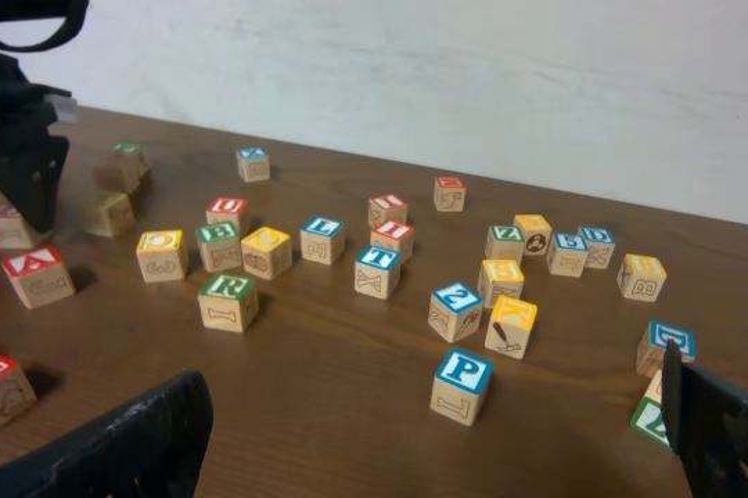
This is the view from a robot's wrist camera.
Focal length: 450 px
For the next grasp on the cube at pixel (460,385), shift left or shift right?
right
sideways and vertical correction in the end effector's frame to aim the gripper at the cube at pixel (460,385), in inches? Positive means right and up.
0.6, -4.6
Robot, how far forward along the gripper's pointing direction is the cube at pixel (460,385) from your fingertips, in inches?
5.5
